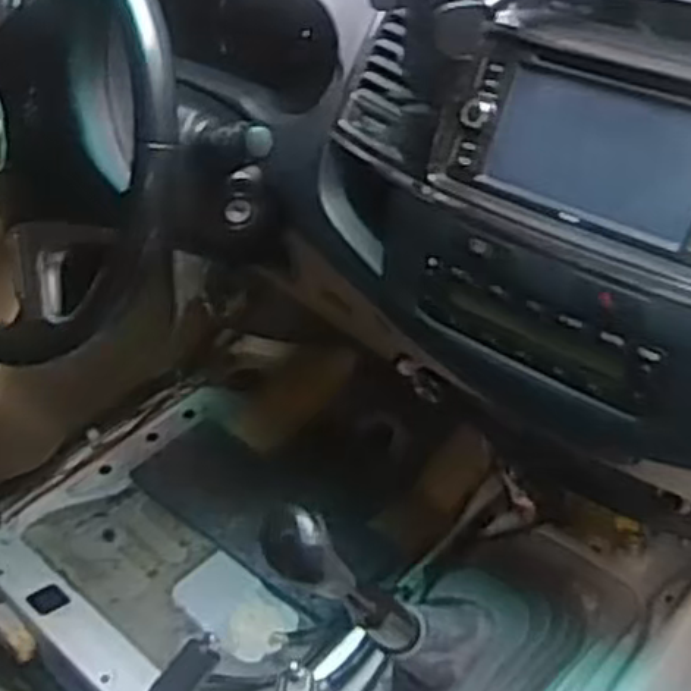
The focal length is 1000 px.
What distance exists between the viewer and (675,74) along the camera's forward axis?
0.635 metres

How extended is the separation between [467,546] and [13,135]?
611mm

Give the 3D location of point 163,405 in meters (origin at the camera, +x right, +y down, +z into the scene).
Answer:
(-0.274, 0.090, 1.473)

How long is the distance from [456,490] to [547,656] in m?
0.367

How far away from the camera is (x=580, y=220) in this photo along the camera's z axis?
669 mm

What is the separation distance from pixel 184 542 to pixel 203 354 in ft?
1.229

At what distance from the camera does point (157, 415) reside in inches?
57.22

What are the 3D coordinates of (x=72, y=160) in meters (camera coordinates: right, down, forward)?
(-0.209, -0.141, 0.744)

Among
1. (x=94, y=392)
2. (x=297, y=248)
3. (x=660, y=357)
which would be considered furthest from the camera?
(x=94, y=392)

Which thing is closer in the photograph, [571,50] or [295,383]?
[571,50]

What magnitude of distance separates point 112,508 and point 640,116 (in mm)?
924

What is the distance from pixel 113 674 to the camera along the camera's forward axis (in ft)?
3.462

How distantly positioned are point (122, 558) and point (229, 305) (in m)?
0.405

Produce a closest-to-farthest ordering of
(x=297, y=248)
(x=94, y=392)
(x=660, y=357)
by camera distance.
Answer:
(x=660, y=357) < (x=297, y=248) < (x=94, y=392)

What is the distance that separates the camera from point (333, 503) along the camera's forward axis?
1304mm

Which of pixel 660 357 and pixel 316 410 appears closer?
pixel 660 357

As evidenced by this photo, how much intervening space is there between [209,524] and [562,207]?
77.1 centimetres

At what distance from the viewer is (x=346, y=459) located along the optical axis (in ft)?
4.447

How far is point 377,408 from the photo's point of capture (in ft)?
4.608

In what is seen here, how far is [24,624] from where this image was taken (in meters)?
1.104

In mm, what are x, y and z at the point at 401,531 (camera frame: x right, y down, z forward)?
(66, 232, 1256)

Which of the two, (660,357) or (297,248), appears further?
(297,248)

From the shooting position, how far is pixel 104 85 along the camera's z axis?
2.377 ft
